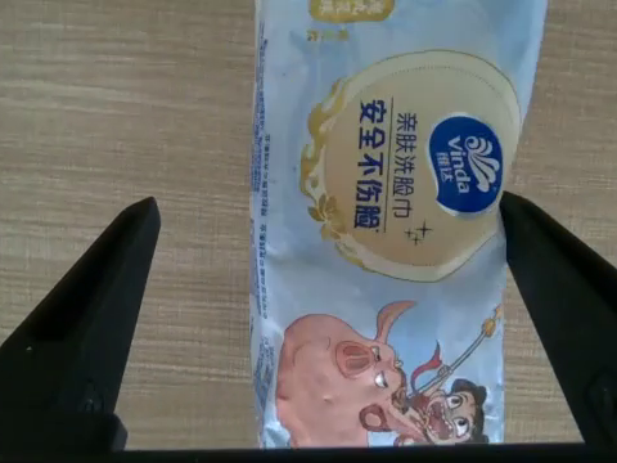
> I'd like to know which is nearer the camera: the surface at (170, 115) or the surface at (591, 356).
the surface at (591, 356)
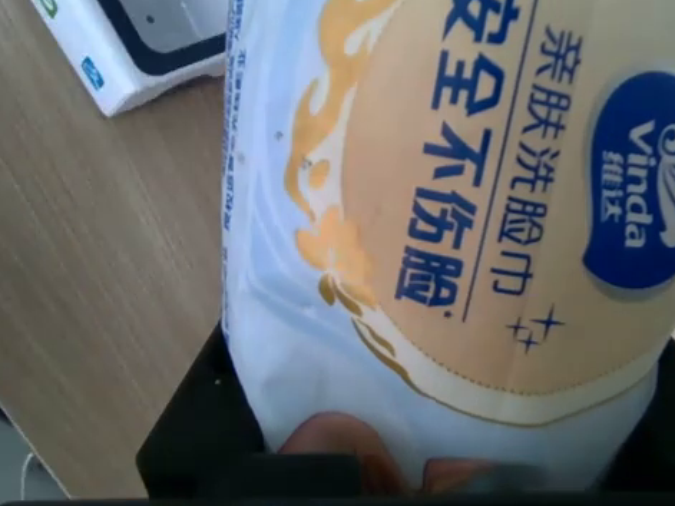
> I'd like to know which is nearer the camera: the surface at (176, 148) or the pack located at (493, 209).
the pack located at (493, 209)
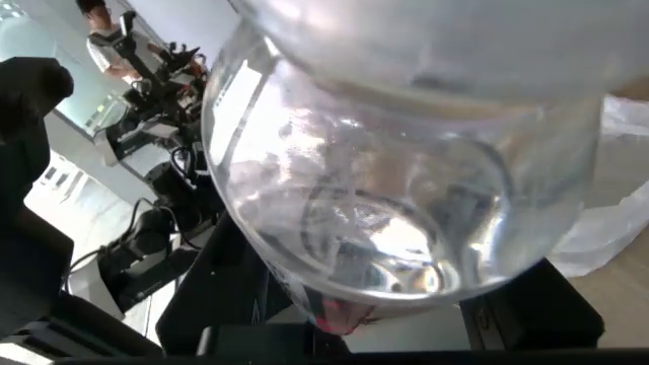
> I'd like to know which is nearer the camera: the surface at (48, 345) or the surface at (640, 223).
the surface at (48, 345)
